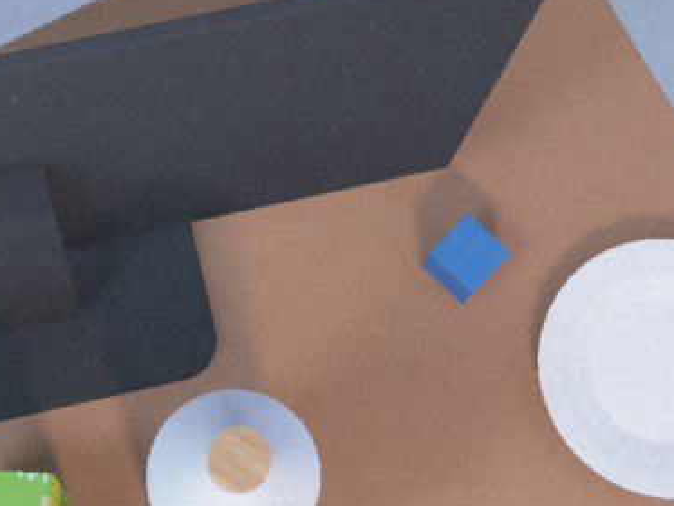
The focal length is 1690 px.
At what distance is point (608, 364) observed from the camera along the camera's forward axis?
3.688ft

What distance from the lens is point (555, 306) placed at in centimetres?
111.5

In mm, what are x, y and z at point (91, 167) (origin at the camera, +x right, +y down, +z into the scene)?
(-126, -44, 864)

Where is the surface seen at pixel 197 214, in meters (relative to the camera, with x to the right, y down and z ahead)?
(-0.084, -0.023, 1.015)

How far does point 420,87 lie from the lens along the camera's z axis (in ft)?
2.859

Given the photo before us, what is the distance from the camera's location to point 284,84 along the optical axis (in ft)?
2.655

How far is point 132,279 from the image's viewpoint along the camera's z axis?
1.101 m

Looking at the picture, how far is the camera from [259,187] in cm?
98.8

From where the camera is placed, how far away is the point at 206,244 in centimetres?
112.1

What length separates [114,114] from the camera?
0.791 m

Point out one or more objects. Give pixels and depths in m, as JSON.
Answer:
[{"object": "bottle", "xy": [230, 483], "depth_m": 0.778}]
